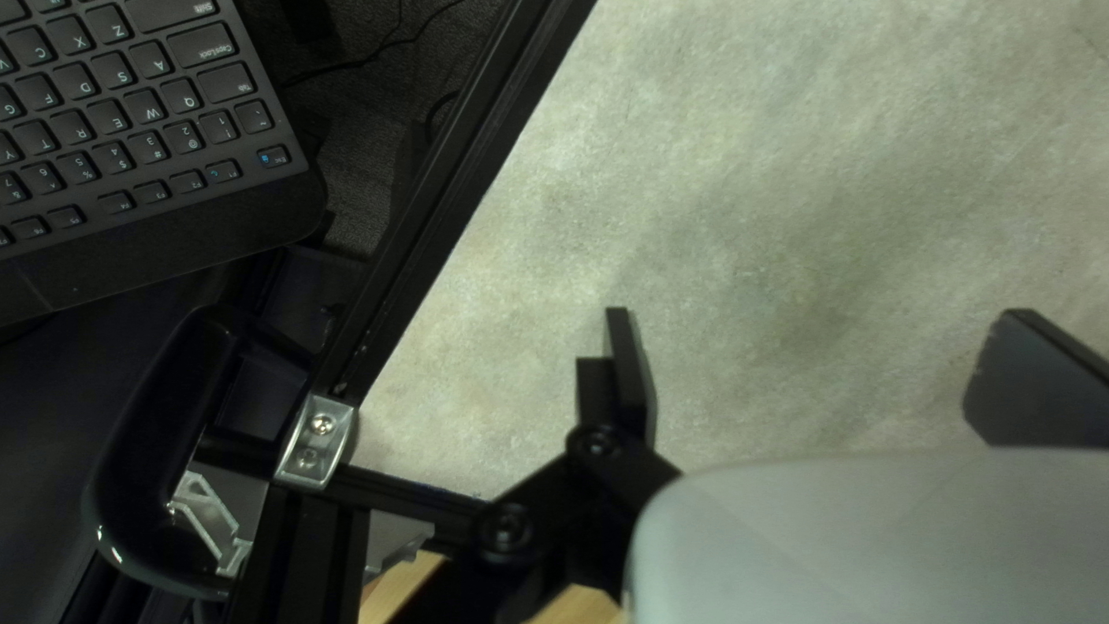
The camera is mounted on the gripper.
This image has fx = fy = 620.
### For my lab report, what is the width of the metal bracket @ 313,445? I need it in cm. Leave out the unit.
2.0

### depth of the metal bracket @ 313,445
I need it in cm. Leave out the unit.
23.9

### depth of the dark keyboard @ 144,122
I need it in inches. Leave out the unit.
12.4

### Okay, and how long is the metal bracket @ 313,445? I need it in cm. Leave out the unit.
3.5

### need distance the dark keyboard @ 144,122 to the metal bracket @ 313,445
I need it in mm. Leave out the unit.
205

